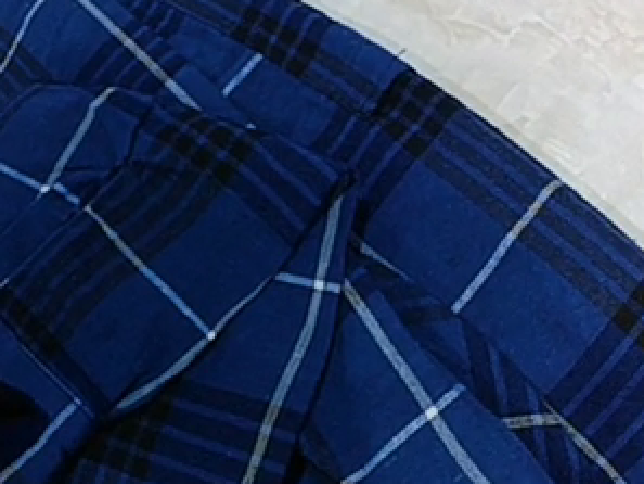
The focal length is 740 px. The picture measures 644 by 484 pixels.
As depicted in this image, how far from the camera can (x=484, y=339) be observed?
0.24 m

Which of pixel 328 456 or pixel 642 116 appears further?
pixel 642 116

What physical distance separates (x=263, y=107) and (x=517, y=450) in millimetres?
160

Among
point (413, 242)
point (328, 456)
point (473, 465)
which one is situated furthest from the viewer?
point (413, 242)

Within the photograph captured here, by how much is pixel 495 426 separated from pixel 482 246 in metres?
0.06

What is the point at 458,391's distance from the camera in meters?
0.22

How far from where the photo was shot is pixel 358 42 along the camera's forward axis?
27.4cm

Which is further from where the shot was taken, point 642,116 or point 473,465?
point 642,116

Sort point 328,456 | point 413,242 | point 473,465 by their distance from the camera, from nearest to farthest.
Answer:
point 473,465
point 328,456
point 413,242

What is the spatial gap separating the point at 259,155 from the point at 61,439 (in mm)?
120

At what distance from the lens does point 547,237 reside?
0.24 meters

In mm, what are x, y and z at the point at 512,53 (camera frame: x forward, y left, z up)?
(281, -76, 74)

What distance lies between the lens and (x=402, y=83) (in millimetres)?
267

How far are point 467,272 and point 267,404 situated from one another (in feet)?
0.26

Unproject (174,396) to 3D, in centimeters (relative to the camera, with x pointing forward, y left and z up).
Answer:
(24.4, 5.0, -5.2)

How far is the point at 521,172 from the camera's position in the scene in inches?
9.71

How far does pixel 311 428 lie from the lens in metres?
0.24

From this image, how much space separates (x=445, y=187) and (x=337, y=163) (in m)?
0.04

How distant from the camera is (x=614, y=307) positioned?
0.23 meters

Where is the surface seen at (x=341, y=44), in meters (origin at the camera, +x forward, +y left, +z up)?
(0.277, -0.008, 0.075)

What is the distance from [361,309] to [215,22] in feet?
0.46

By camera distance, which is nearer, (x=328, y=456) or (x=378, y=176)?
(x=328, y=456)

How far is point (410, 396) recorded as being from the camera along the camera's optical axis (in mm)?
224
